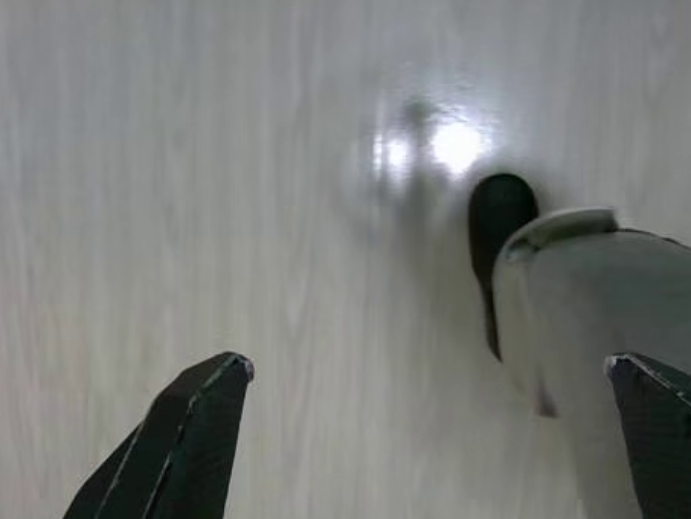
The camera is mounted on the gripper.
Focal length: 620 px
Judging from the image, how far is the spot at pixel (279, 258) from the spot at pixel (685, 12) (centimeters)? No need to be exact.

Close to 44 centimeters.

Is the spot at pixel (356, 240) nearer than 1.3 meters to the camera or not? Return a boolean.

true

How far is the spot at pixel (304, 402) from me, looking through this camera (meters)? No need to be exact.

Around 0.67 meters.

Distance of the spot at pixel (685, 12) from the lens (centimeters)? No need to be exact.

That's 54 centimeters.

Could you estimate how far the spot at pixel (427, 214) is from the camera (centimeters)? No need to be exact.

It's roughly 61 centimeters from the lens.

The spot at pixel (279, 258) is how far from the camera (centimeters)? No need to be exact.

Close to 64 centimeters.

